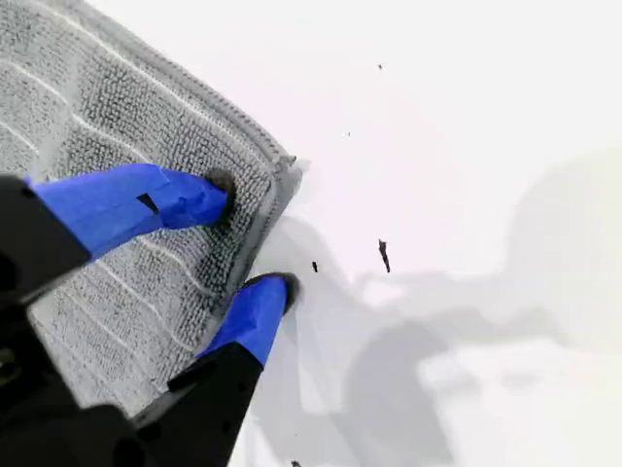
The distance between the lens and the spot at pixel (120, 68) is 6.2 in.
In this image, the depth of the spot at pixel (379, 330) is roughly 5.6 in.
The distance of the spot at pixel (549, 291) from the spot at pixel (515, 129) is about 1.7 in.
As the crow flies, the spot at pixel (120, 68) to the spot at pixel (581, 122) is 5.8 in.
